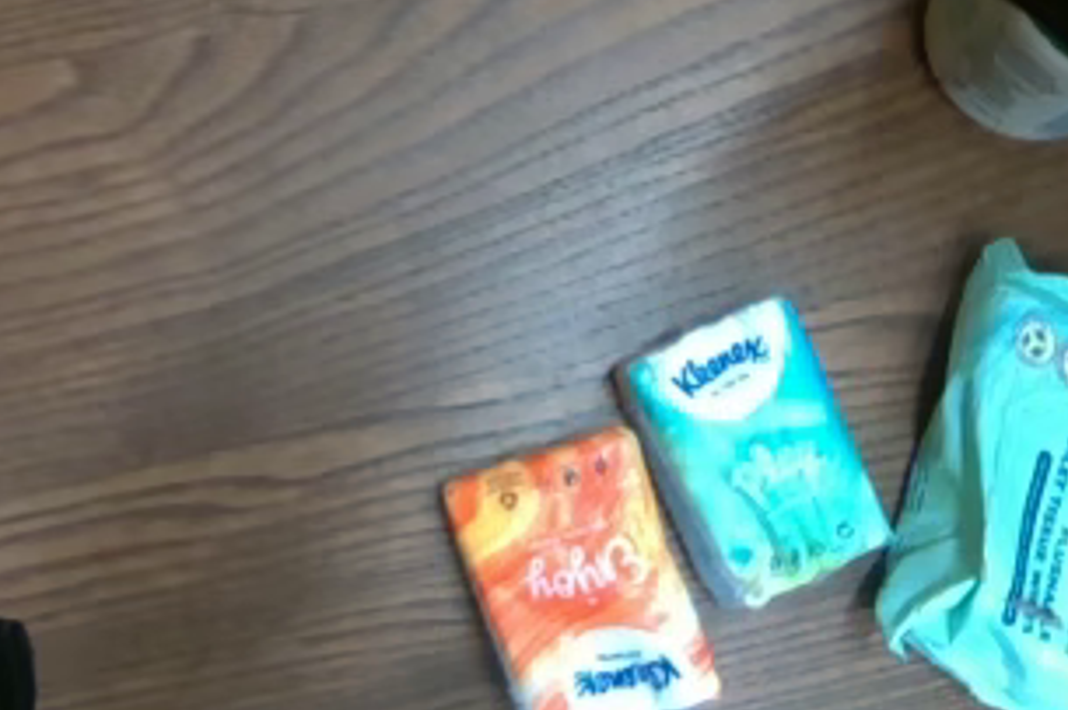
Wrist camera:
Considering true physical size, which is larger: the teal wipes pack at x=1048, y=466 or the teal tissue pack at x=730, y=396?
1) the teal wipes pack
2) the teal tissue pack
1) the teal wipes pack
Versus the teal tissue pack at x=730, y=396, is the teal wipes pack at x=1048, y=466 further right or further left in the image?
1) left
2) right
2) right
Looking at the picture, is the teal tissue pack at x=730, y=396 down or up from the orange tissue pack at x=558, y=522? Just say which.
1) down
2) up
2) up
